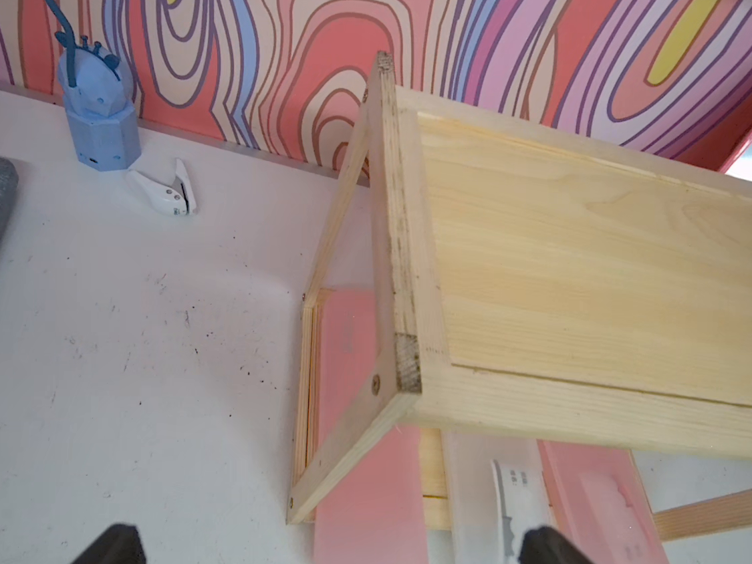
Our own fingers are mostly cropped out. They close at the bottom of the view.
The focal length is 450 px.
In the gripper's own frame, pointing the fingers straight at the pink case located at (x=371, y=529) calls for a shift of 2.3 cm right and 17.4 cm down.
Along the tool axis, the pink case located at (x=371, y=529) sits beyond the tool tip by 13.8 cm.
